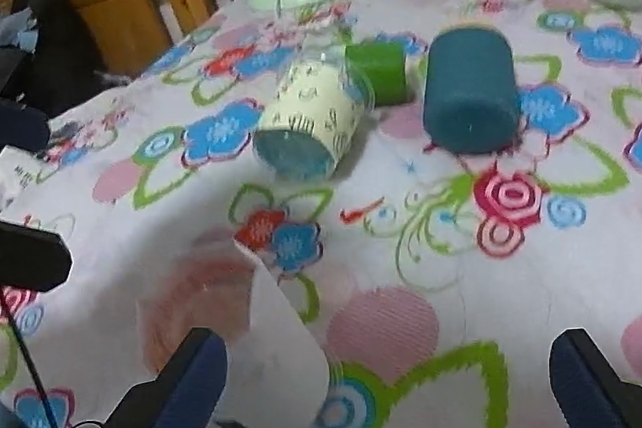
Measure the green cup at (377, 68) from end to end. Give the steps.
Actual size: about 5.3 cm
Edges: (372, 41), (384, 106)
Apparent size = sqrt((384 - 372)^2 + (106 - 41)^2) = 66 px
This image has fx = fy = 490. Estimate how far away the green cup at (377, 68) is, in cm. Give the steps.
Distance from the camera = focal length * actual size / apparent size = 490 * 5.3 / 66 = 39.3 cm
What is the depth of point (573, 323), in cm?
23.1
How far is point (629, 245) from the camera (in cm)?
25.9
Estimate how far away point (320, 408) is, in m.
0.221
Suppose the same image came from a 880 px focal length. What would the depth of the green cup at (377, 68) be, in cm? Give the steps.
Distance from the camera = focal length * actual size / apparent size = 880 * 5.3 / 66 = 70.7 cm
